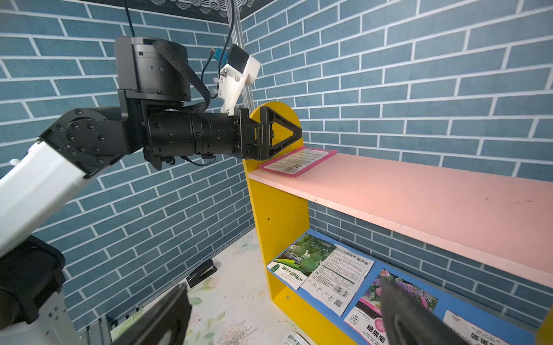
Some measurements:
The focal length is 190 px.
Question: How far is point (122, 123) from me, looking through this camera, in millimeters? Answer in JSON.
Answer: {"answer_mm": 209}

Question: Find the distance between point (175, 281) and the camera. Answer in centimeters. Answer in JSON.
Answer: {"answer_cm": 76.8}

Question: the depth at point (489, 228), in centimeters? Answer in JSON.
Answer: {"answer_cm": 21.4}

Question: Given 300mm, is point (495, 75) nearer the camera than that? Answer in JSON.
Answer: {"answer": false}

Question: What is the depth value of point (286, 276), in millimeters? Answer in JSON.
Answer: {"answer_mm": 503}

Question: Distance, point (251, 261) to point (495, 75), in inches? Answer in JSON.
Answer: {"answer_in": 32.6}

